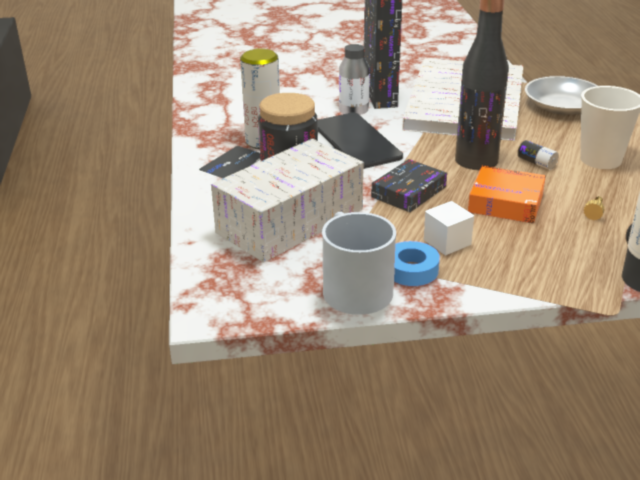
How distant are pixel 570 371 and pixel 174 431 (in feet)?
2.88

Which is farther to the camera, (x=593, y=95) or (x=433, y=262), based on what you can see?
(x=593, y=95)

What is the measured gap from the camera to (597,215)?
105.5 cm

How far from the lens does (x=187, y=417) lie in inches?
71.48

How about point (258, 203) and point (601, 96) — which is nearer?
point (258, 203)

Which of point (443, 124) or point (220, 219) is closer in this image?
point (220, 219)

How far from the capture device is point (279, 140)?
43.13 inches

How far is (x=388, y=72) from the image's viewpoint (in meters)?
1.31

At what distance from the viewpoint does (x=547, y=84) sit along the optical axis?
1.37 meters

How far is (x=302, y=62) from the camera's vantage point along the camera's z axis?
59.28 inches

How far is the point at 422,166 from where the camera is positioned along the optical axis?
1134 mm

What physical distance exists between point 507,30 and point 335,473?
2.60m

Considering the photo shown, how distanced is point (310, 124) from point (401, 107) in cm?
28.9

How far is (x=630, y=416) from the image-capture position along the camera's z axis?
5.913 ft

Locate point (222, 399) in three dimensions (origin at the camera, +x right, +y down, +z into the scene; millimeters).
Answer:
(-210, 344, 1859)

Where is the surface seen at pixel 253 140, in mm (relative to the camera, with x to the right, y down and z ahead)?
(-94, -141, 1222)

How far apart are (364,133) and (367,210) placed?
7.93 inches
